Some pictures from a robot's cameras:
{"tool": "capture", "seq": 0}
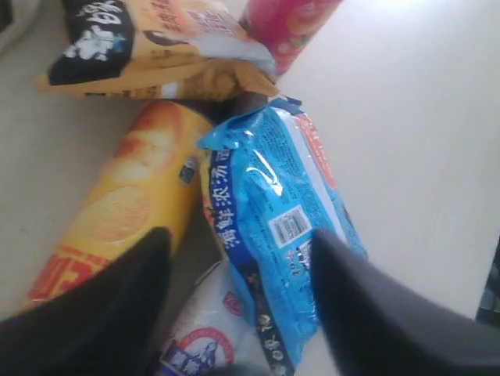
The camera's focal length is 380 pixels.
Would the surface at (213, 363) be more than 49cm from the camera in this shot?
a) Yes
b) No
b)
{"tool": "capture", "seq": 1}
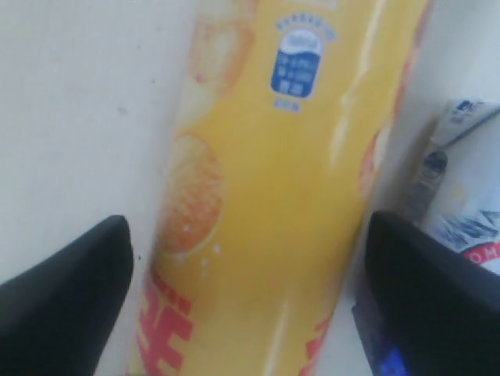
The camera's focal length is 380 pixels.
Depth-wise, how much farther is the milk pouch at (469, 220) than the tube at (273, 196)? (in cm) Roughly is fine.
3cm
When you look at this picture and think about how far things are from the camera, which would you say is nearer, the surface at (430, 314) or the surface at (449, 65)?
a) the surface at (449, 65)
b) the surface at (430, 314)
b)
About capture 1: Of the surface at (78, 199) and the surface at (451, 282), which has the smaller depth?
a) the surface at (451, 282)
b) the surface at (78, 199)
a)
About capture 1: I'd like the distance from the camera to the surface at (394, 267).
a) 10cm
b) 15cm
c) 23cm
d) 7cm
a)
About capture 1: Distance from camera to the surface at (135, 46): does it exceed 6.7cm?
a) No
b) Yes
b)
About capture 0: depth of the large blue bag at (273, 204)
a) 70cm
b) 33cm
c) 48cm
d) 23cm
d)
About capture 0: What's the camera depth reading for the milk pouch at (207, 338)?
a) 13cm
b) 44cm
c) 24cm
c)
